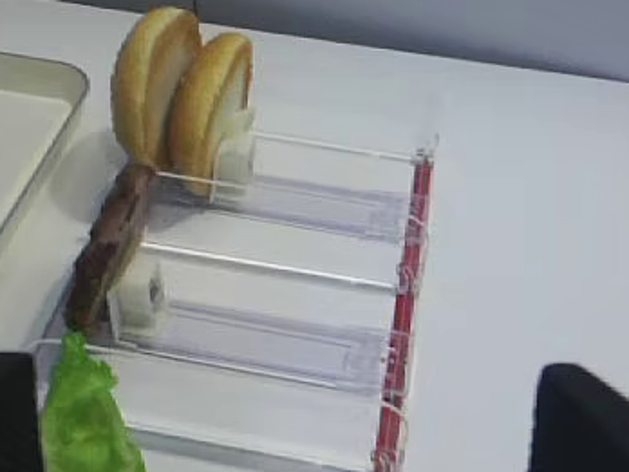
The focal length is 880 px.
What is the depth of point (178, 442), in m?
0.424
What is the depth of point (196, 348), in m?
0.464
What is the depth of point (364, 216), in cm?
54.0
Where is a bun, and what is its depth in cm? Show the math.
Location: (161, 44)
Opposite edges: (114, 74), (176, 90)
Size in pixels = √((176 − 114)² + (90 − 74)²) = 64 px
Physical size ≈ 3.6 cm
Depth = focal length × physical size ÷ size in pixels = 880 × 3.6 ÷ 64 = 49.5 cm
